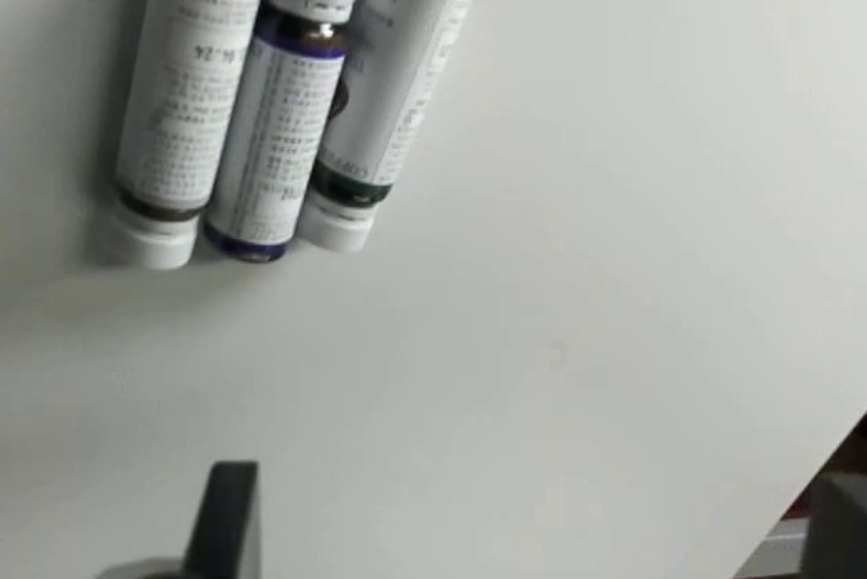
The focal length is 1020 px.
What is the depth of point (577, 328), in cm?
35.8
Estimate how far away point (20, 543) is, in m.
0.333
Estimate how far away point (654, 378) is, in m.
0.389
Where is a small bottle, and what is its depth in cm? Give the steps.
Location: (278, 117)
Opposite edges: (243, 86), (331, 107)
Apparent span = sqrt((331 - 243)^2 + (107 - 86)^2) = 90 px
Actual span ≈ 2.2 cm
Depth = focal length * actual span / apparent span = 1020 * 2.2 / 90 = 24.9 cm
